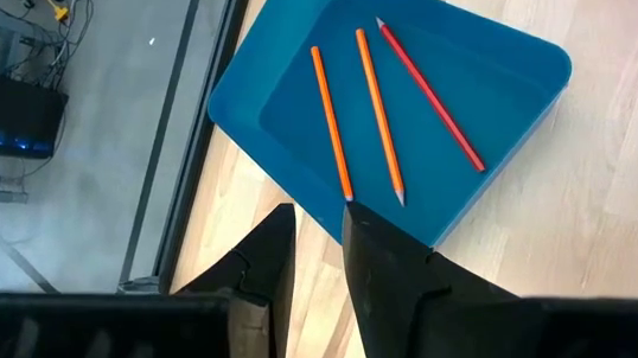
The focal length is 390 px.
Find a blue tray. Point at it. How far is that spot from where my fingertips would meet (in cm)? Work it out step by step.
Where the fingertips would meet: at (314, 225), depth ~ 11.0 cm
Blue tray: at (495, 71), depth ~ 30.3 cm
Ahead = object depth - fingertip depth = 30.3 - 11.0 = 19.3 cm
Right of the fingertips ~ 16.2 cm
Down from the fingertips ~ -8.8 cm
Distance = sqrt(ahead**2 + right**2 + down**2) = sqrt(19.3**2 + 16.2**2 + (-8.8)**2) = 26.7 cm
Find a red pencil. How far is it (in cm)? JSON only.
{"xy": [387, 32], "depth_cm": 35.9}
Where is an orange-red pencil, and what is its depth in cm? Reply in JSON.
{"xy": [316, 50], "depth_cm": 40.5}
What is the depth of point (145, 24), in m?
2.220
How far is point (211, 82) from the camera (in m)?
0.470
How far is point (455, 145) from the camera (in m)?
0.313
